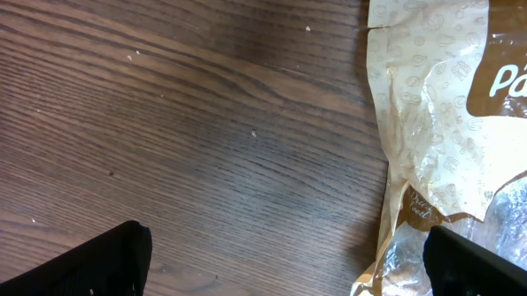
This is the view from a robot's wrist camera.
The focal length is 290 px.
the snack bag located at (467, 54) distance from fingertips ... 9.9 centimetres.
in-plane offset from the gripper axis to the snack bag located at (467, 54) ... Right 7.2 centimetres; up 5.3 centimetres.
